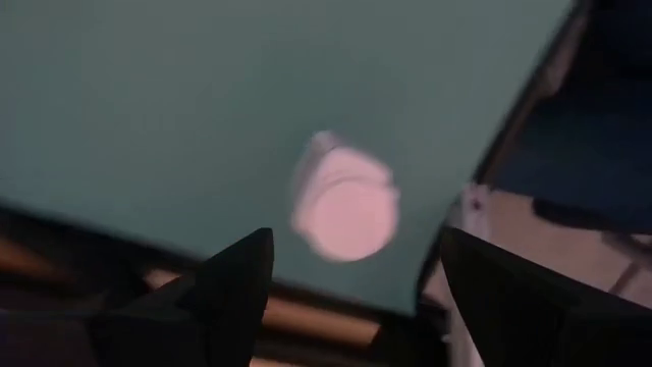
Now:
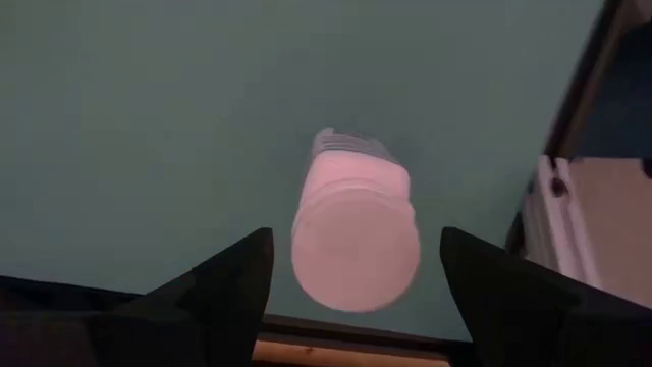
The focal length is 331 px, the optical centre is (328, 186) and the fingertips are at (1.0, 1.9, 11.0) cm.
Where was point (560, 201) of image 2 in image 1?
[475, 215]
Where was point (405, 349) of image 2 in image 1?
[353, 311]
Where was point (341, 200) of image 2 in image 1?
[347, 181]
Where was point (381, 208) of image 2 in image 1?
[368, 191]
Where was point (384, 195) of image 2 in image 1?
[371, 181]
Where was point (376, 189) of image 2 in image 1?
[365, 177]
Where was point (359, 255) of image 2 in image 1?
[354, 219]
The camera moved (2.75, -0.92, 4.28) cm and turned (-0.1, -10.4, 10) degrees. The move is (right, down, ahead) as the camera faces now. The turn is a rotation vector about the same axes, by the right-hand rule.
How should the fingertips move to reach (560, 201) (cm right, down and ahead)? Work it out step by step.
In image 1: (475, 215)
Lens distortion: small
Corrected for the turn = (475, 215) rotated by (0.1, 10.4, -10) degrees = (557, 183)
Parallax in y = 183 - 201 = -18 px
Pixels from centre = 183 - 186 = -3 px
Depth = (focal length * move down - pixels from centre * move ahead) / parallax = (331 * (-0.92) - (-3) * 4.28) / (-18) = (-304.52 - (-12.84)) / (-18) = -291.68 / (-18) = 16.2 cm
Right of the camera = (x - centre x) * depth / focal length = (560 - 328) * 16.2 / 331 = 11.4 cm
Down from the camera = (y - centre y) * depth / focal length = (201 - 186) * 16.2 / 331 = 0.7 cm
Offset = (right, down, depth) - fingertips = (11.4, 0.7, 16.2) - (1.0, 1.9, 11.0) = (10.4, -1.2, 5.2) cm
Is that point where the fingertips would close? no
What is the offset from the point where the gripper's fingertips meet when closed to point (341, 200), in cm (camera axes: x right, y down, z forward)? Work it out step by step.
In image 1: (347, 181)
Lens distortion: small
Corrected for the turn = (347, 181) rotated by (0.1, 10.4, -10) degrees = (407, 172)
Parallax in x = 407 - 341 = 66 px
Pixels from centre = 407 - 328 = 79 px
Depth = (focal length * move right - pixels from centre * move ahead) / parallax = (331 * 2.75 - 79 * 4.28) / 66 = (910.25 - 338.12) / 66 = 572.13 / 66 = 8.7 cm
Right of the camera = (x - centre x) * depth / focal length = (341 - 328) * 8.7 / 331 = 0.3 cm
Down from the camera = (y - centre y) * depth / focal length = (200 - 186) * 8.7 / 331 = 0.4 cm
Offset = (right, down, depth) - fingertips = (0.3, 0.4, 8.7) - (1.0, 1.9, 11.0) = (-0.7, -1.5, -2.3) cm
Is that point where the fingertips would close? no
